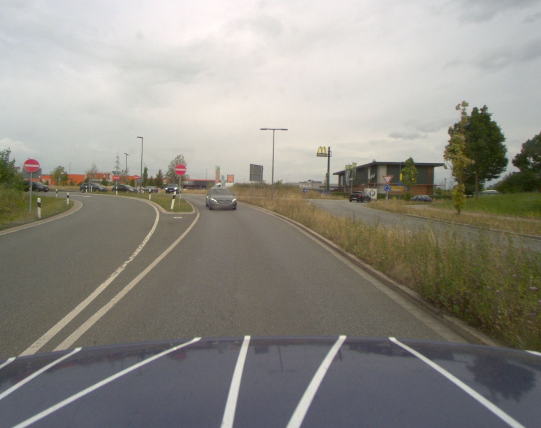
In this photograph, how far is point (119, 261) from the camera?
21.2ft

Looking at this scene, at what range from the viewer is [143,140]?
3263 cm

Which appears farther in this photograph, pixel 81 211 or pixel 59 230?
pixel 81 211

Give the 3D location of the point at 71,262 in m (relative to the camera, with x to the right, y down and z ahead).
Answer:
(-4.74, 1.13, 6.40)

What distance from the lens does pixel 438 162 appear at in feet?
234

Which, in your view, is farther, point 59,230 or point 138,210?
point 138,210

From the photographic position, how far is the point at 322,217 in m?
14.2

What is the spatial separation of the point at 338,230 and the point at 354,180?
2881 inches

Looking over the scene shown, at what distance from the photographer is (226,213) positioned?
56.4 feet

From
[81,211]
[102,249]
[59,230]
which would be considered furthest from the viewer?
[81,211]

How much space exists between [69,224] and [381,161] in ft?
230

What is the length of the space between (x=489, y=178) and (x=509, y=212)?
830 inches

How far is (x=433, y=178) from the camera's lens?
2863 inches

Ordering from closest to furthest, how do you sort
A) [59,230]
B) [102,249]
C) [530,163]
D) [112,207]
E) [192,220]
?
[102,249], [59,230], [192,220], [112,207], [530,163]

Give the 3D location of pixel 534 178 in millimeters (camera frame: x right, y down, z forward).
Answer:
(27378, -3875, 31795)

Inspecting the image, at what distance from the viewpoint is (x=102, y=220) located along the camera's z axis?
1349 centimetres

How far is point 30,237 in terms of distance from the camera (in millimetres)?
9385

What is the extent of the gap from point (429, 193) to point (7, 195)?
260 feet

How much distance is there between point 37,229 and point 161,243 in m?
6.97

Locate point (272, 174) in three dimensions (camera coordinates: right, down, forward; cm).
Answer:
(6, -376, 2627)

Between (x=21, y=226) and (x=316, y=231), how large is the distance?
12.6m

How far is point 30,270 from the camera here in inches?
228

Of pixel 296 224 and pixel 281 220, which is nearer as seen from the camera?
pixel 296 224
